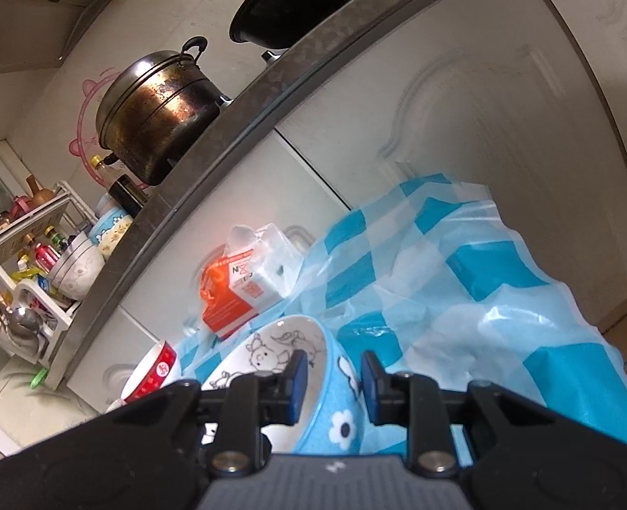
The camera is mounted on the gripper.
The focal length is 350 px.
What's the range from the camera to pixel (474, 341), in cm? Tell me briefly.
The z-distance from the camera to pixel (474, 341) is 14 centimetres.
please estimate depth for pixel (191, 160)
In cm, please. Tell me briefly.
Seen from the camera, pixel (191, 160) lies at a depth of 38 centimetres.
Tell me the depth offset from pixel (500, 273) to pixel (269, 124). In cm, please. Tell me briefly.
The distance from the camera to pixel (269, 124) exceeds that to pixel (500, 273) by 21 centimetres.
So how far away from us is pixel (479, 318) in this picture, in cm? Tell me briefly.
Along the camera's viewing axis, pixel (479, 318) is 15 centimetres out.
